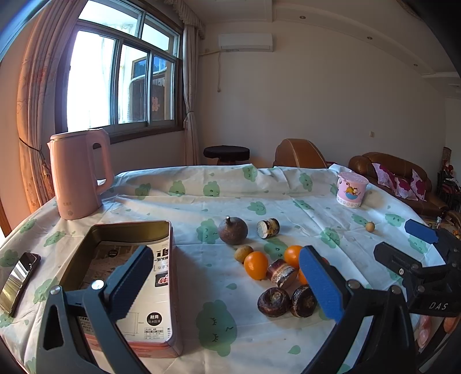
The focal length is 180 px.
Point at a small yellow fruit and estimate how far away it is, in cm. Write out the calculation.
Pixel: (242, 251)
Edge pixels: (236, 260), (249, 245)
Apparent span = sqrt((249 - 236)^2 + (260 - 245)^2) = 20 px
Physical span ≈ 2.8 cm
Distance = focal length * physical span / apparent span = 180 * 2.8 / 20 = 25.2 cm
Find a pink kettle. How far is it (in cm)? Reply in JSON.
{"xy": [77, 190], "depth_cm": 31.9}
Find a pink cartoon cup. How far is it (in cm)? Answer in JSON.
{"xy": [351, 183], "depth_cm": 39.7}
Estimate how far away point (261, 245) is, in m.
0.290
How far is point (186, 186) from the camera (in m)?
0.466
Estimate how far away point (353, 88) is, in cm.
177.5
